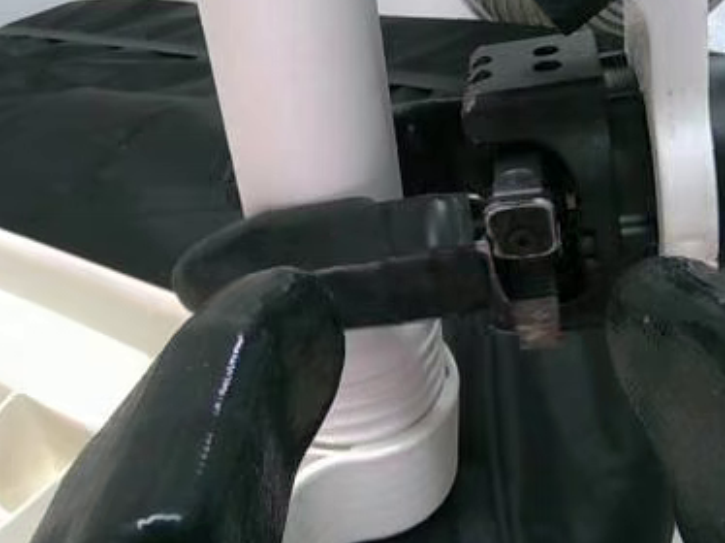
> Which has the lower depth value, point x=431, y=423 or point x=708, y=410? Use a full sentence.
Of the two, point x=431, y=423 and point x=708, y=410, the one nearest the camera is point x=708, y=410.
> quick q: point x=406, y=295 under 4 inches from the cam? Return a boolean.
false
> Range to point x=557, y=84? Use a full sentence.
From where the picture was taken, point x=557, y=84 is about 5.6 inches away.
